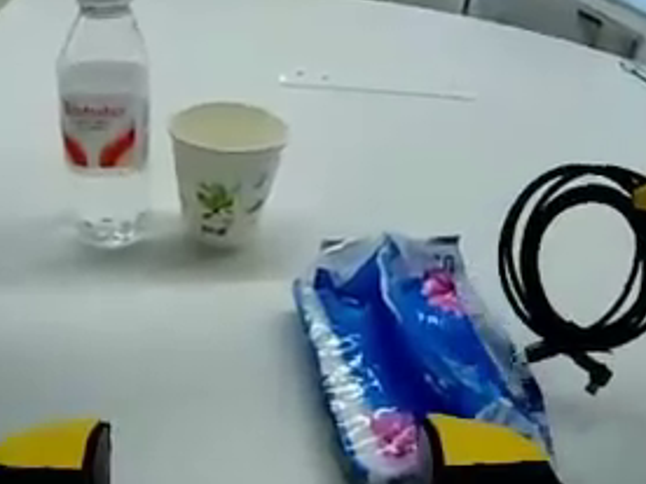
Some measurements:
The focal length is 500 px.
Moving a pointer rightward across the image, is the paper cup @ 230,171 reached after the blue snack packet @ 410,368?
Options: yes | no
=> no
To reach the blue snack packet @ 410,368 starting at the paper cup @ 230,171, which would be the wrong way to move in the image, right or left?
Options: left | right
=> left
